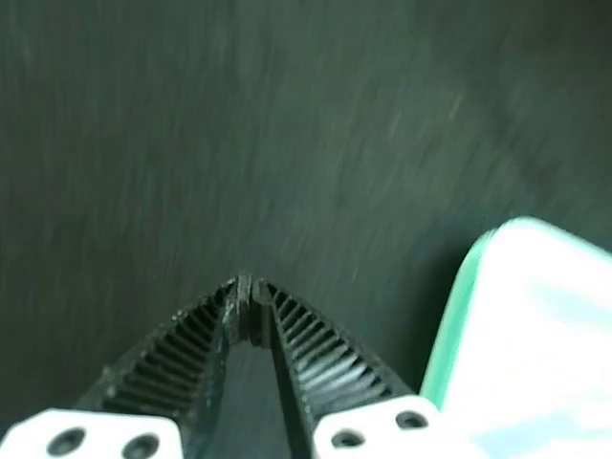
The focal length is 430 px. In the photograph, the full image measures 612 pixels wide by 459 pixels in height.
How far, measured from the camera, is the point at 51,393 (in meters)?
0.213

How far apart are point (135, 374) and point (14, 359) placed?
16.5 centimetres

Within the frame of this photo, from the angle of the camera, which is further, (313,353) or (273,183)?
(273,183)

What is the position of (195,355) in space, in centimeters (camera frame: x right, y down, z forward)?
(-2.5, 2.9, 9.9)

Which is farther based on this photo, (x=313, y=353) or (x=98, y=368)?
(x=98, y=368)

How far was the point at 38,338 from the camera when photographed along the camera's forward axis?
0.215 meters

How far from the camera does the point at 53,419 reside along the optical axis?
2.93 inches

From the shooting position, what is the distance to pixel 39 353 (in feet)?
0.703

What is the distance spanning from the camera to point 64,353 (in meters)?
0.215

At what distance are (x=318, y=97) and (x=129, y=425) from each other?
0.208 meters

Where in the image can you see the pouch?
(536, 336)

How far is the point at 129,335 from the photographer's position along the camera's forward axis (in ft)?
0.723

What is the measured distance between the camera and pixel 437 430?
77 mm

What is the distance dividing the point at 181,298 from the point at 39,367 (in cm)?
7.4

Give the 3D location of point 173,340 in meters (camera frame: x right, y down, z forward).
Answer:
(-0.031, 0.027, 0.103)

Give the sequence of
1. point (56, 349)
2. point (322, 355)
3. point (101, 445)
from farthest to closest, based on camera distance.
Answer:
point (56, 349) > point (322, 355) > point (101, 445)

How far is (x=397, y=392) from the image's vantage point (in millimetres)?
88

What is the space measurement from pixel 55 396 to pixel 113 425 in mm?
173
